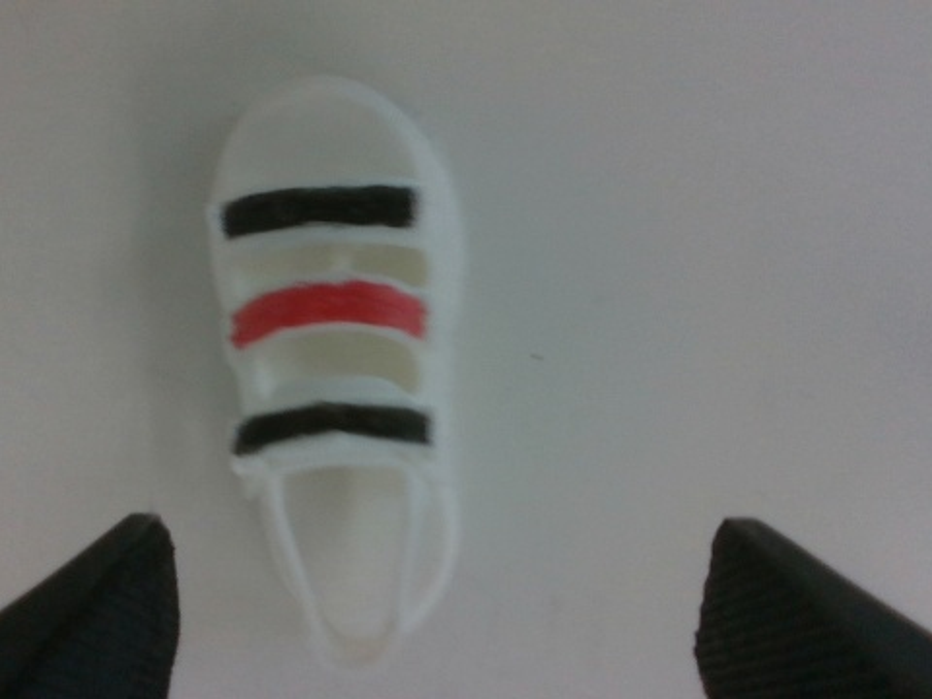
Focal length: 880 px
Q1. Can you tell me how I should move the hand, sideways, vertically and forward or back, to get to the shoe at pixel x=334, y=222, in mm? Leave out the unit. Positive means left and down and forward.
A1. 19, -29, 93

